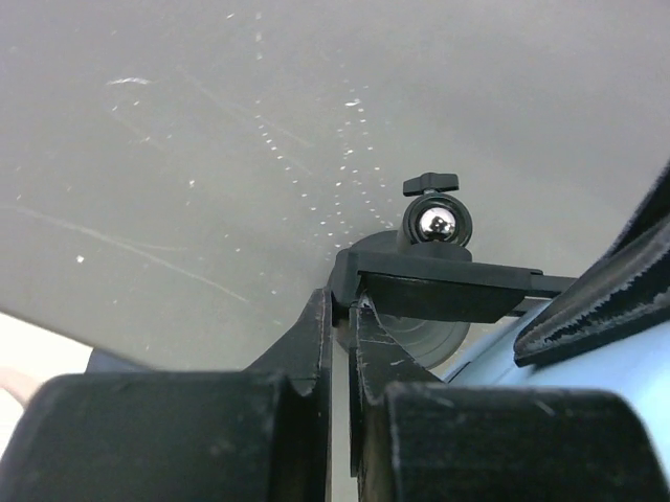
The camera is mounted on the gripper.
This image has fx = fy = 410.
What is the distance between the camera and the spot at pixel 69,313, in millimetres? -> 334 mm.
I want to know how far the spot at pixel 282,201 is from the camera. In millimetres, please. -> 354 mm.
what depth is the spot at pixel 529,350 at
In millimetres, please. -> 88 mm.
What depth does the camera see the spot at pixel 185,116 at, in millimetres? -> 384 mm.
